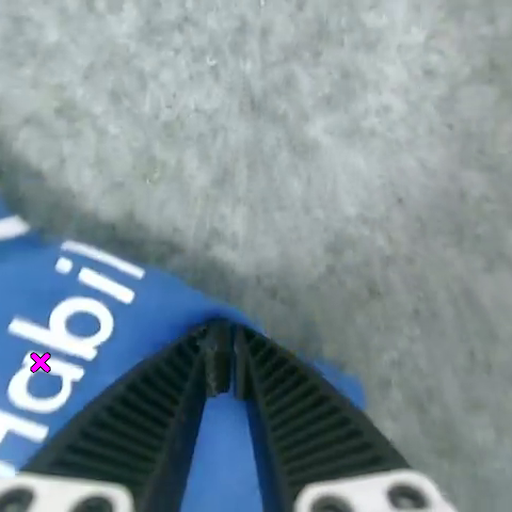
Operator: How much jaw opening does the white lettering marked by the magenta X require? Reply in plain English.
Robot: roughly 1.3 centimetres
